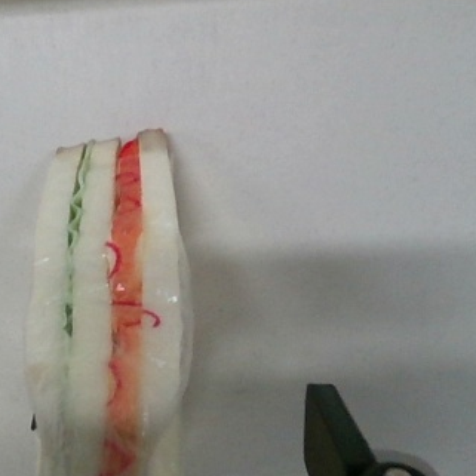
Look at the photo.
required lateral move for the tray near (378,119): right
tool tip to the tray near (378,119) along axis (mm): 82
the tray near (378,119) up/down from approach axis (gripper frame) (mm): 76 up
